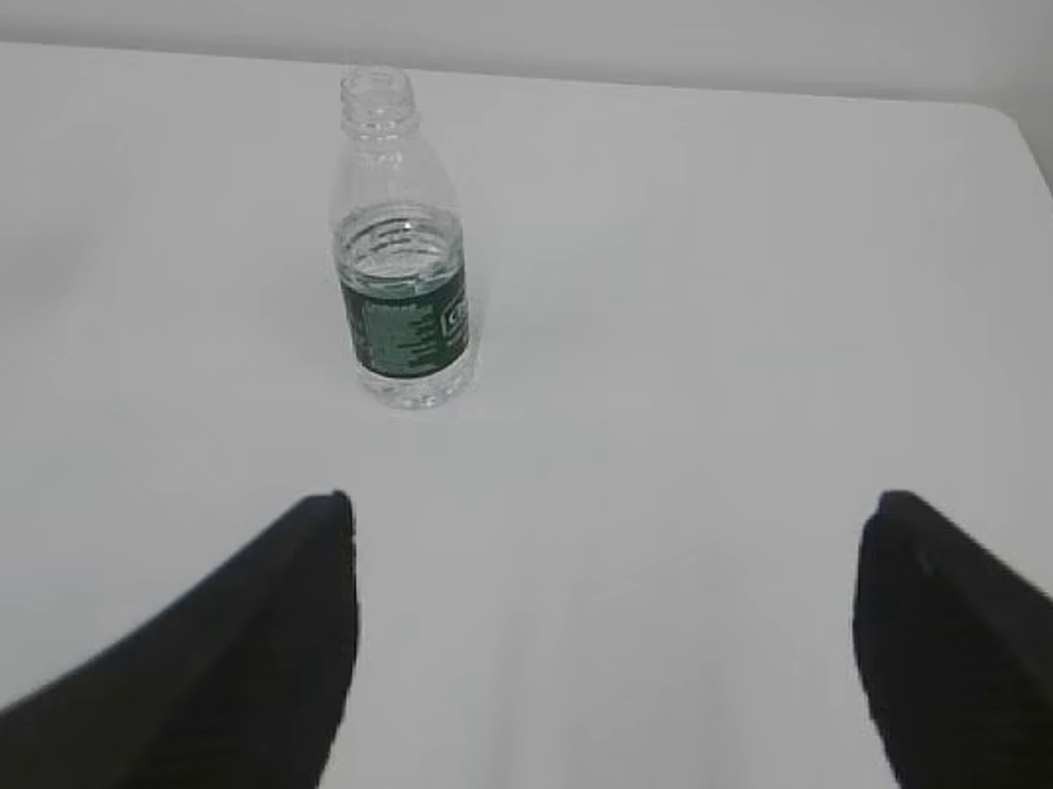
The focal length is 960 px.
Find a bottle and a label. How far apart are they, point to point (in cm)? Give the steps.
Bottle: pixel (396, 223), depth ≈ 43.3 cm
Label: pixel (408, 339), depth ≈ 46.3 cm
Gap across the image ≈ 5.3 cm
Depth gap = 46.3 − 43.3 = 3.0 cm
Distance = √(gap across the image² + depth gap²) = √(5.3² + 3.0²) = 6.1 cm
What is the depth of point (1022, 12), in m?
0.724
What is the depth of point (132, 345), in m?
0.523
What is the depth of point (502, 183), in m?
0.651
